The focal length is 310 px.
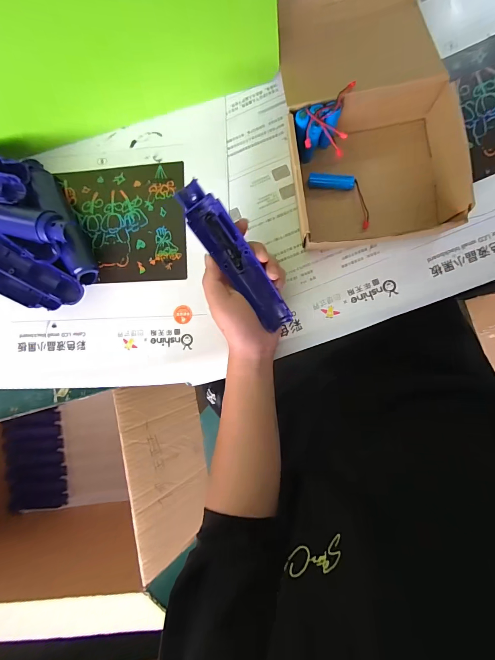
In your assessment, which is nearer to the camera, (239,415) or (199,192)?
(199,192)

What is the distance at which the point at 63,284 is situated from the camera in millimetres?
372

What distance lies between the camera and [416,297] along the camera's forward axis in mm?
346

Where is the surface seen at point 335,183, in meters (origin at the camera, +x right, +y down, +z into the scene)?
(0.101, -0.167, 0.348)

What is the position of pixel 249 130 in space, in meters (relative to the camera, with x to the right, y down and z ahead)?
(0.003, -0.243, 0.371)

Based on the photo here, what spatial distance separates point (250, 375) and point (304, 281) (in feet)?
0.413

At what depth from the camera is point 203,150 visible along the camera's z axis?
1.234 ft

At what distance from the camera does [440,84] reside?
29.8cm

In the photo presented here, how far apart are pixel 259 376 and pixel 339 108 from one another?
28.5cm

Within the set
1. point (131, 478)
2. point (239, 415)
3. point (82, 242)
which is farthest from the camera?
point (131, 478)

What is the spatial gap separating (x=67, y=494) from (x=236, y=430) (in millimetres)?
811

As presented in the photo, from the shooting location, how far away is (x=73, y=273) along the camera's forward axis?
36.7 centimetres

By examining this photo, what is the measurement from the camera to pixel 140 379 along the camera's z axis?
15.21 inches

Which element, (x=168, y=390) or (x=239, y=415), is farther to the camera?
(x=168, y=390)

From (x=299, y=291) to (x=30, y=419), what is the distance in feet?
2.753

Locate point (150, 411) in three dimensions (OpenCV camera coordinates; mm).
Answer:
(-176, 146, 583)

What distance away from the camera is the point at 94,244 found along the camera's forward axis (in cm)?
39.7

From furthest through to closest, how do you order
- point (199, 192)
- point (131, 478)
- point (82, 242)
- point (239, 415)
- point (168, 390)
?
point (168, 390), point (131, 478), point (82, 242), point (239, 415), point (199, 192)

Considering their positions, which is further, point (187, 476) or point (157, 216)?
point (187, 476)

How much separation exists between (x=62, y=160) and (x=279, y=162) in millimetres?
280

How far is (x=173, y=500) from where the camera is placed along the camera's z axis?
0.607m

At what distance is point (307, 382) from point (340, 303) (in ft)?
0.428

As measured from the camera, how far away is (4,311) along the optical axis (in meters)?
0.412
